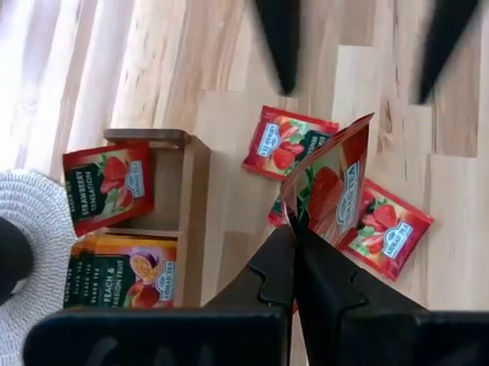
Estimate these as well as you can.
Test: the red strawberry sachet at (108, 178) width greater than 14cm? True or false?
false
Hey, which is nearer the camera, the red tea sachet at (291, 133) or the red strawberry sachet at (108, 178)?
The red strawberry sachet, by the look of it.
